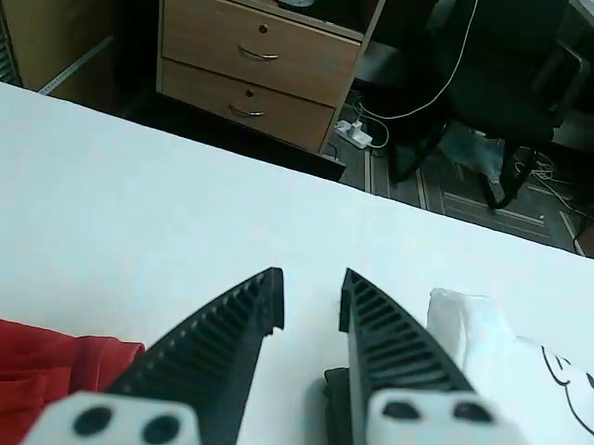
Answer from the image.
Q1. Does pixel (108,295) lie farther from the camera than the office chair at (483,83)? (Y/N)
A1. N

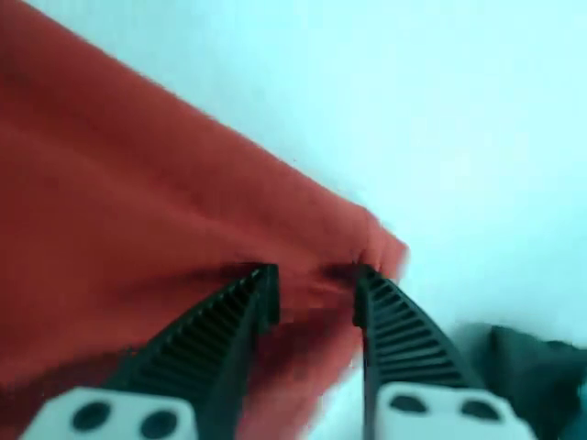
Q2. Does pixel (51,112) lie farther from the camera than pixel (380,183)? (Y/N)
A2. N

